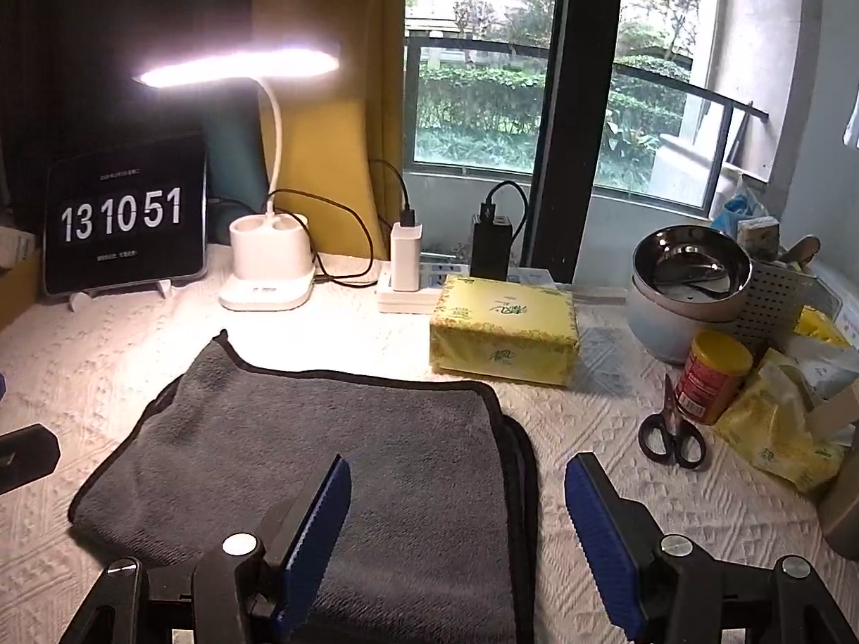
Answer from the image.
Question: Please report the distance between the lens and the red can. [centimetres]
Answer: 30.6

Question: What's the minimum gripper opening that fits around the yellow tissue box in centimetres?
Answer: 11.8

Question: What distance is the yellow tissue box from the camera at in centimetres?
Answer: 33.7

